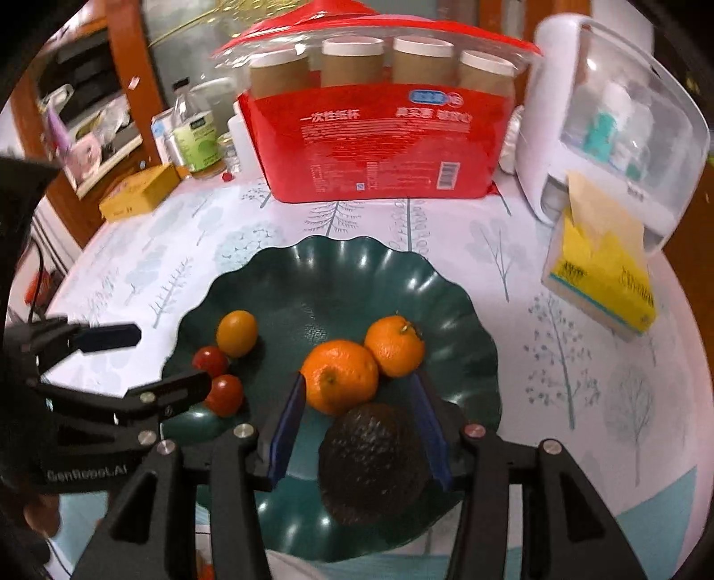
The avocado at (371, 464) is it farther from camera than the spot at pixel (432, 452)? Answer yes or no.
Yes.

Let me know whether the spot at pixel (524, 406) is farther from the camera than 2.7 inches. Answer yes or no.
Yes.

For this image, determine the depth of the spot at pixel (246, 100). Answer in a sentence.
Relative to the camera, the spot at pixel (246, 100) sits at a depth of 7.7 inches.

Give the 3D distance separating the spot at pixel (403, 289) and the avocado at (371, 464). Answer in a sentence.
The distance from the spot at pixel (403, 289) to the avocado at (371, 464) is 5.5 inches.

